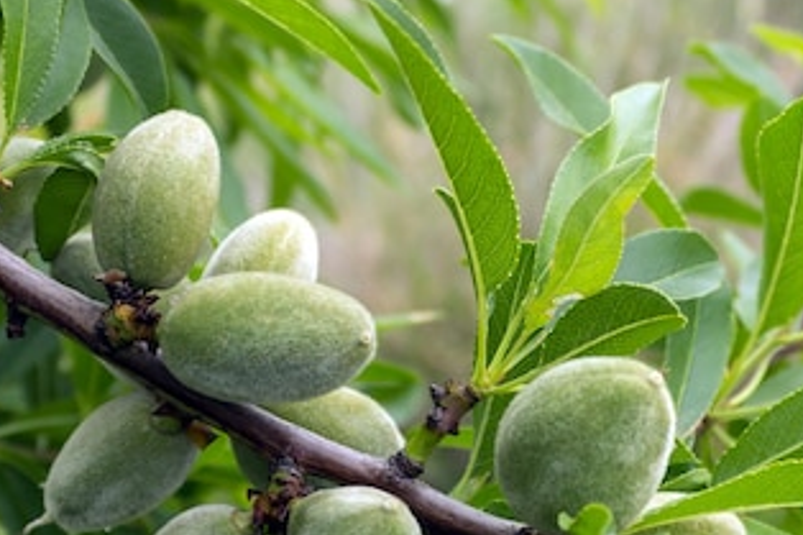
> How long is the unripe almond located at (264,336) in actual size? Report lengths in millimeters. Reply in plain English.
End to end, the unripe almond located at (264,336) spans about 33 mm.
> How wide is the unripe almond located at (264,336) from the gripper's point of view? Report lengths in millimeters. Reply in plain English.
Measured across, the unripe almond located at (264,336) comes to 20 mm.
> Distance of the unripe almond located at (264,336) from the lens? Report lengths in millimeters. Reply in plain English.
The camera is separated from the unripe almond located at (264,336) by 401 mm.
